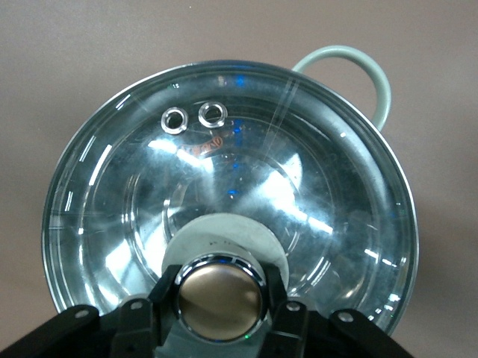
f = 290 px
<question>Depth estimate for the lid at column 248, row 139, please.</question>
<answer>approximately 19.5 centimeters</answer>
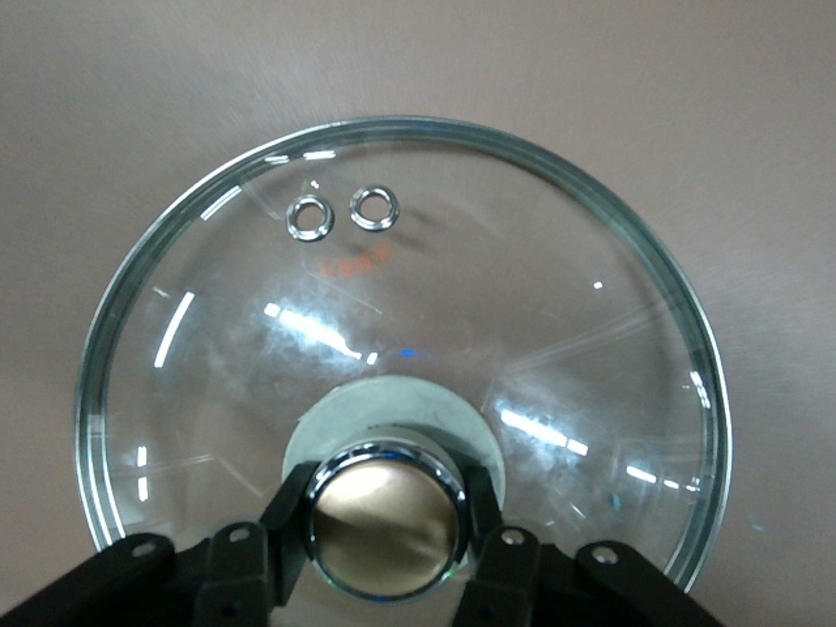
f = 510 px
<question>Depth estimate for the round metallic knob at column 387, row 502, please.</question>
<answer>approximately 12.5 centimeters</answer>
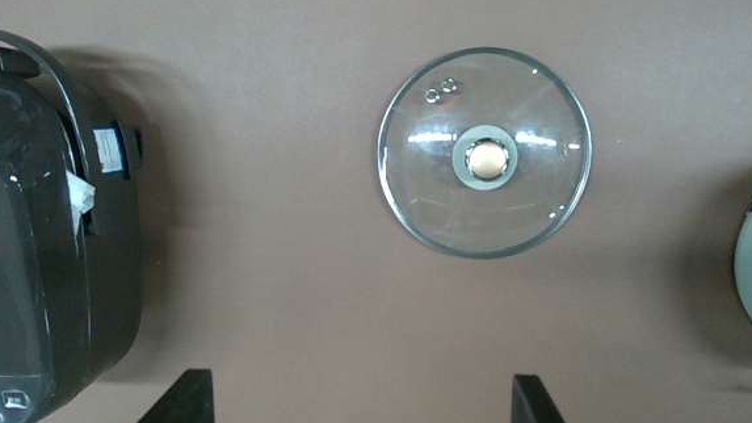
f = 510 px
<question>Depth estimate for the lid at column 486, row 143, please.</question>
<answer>approximately 52.9 centimeters</answer>
